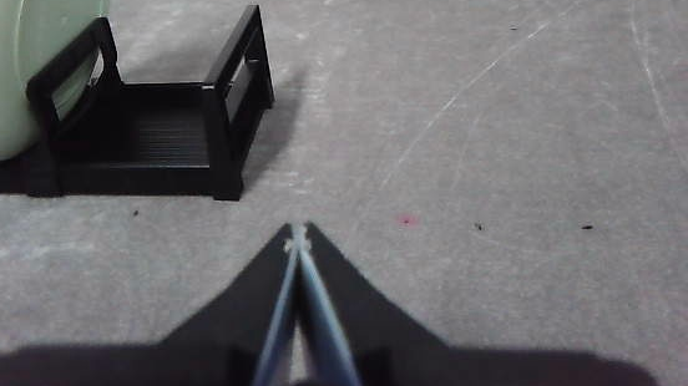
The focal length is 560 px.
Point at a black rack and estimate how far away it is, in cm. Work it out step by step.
Location: (132, 137)
Edge pixels: (82, 31), (82, 193)
Size in pixels = 193 - 31 = 162 px
Actual size ≈ 11.0 cm
Distance from the camera = focal length · actual size / size in pixels = 560 · 11.0 / 162 = 38.0 cm
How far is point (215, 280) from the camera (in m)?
0.286
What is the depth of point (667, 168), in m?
0.317
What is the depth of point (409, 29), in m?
0.512
